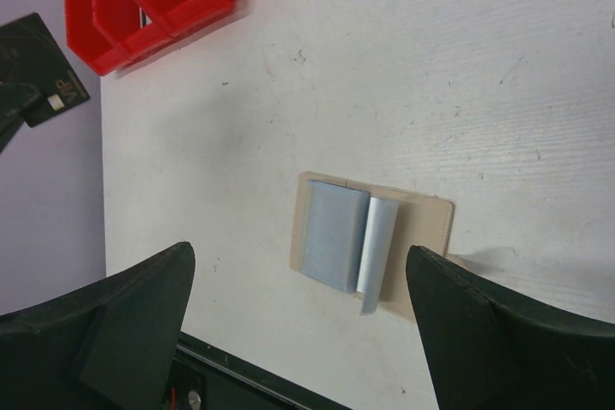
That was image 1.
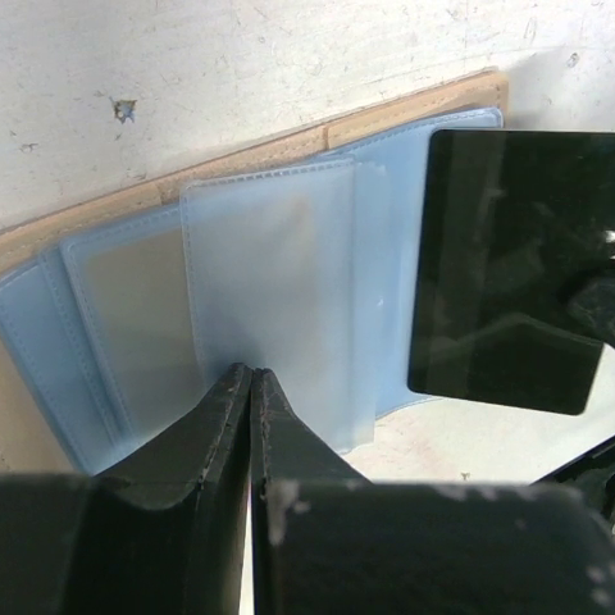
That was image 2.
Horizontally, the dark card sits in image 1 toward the left.
